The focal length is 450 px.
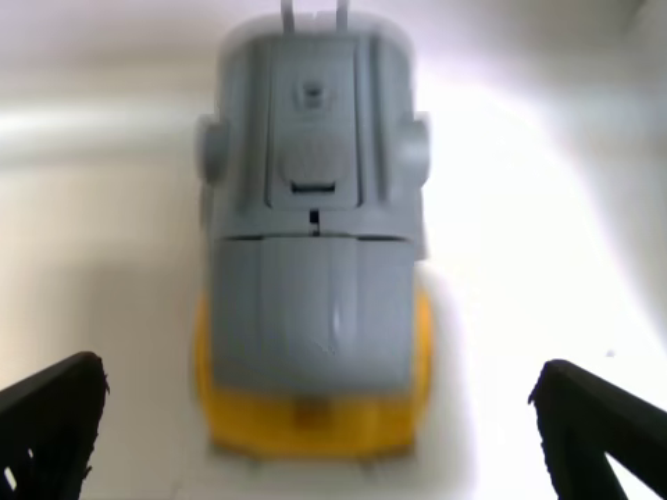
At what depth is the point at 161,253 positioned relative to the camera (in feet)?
0.490

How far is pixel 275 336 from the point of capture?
84 millimetres

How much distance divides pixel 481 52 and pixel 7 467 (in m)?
0.191

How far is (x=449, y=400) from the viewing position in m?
0.141

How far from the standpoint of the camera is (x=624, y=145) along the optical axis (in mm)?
170

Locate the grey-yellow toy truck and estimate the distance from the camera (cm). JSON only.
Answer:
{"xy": [316, 264], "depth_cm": 8.6}

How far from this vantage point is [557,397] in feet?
0.307

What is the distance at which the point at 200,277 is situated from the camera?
14.7cm

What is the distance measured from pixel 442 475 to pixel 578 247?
8.7cm

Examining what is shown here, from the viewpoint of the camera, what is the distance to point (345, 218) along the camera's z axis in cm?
8.7

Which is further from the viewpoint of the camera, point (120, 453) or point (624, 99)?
point (624, 99)

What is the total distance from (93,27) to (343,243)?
159 millimetres

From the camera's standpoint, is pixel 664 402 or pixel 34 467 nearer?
pixel 34 467

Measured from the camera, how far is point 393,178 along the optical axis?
0.290 ft

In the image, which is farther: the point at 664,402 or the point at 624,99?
the point at 624,99

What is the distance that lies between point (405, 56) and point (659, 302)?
0.119 meters

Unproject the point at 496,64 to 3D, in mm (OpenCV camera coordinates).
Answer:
(62, -71, 177)

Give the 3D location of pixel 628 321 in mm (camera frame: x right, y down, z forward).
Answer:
(94, 23, 152)
